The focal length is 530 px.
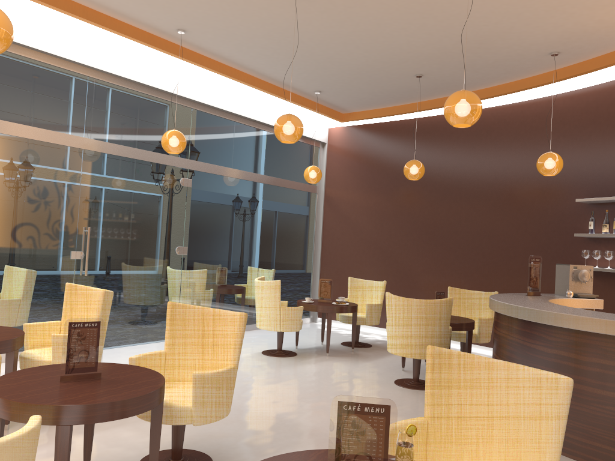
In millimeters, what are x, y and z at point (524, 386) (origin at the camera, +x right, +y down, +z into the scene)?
(978, 704, 2406)

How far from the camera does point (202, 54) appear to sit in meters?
7.28

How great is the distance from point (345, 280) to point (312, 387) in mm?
4501

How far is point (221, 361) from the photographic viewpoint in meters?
3.72

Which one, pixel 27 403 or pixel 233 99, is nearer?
pixel 27 403

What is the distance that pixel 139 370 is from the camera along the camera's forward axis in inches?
125

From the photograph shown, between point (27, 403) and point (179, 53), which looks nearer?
point (27, 403)

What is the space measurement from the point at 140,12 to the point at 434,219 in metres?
5.43

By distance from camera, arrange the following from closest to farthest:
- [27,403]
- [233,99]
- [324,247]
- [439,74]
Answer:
[27,403]
[439,74]
[233,99]
[324,247]

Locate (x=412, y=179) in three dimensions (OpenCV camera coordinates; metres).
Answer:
(1.50, -0.74, 7.65)

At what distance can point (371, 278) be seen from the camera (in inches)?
379

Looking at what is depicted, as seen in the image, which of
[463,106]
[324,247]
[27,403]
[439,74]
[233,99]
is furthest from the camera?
[324,247]

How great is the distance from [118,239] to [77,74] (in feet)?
6.84

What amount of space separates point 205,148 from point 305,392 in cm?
423

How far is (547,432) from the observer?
2.19 m

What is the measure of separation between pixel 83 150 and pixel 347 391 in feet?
13.9

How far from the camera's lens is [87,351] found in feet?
9.53

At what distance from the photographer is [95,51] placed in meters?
6.51

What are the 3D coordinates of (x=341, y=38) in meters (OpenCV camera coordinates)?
(0.41, -2.32, 6.42)

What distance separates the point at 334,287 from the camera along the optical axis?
10.1m

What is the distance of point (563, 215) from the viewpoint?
727 cm

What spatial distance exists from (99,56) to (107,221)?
204cm

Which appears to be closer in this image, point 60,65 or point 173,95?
point 60,65
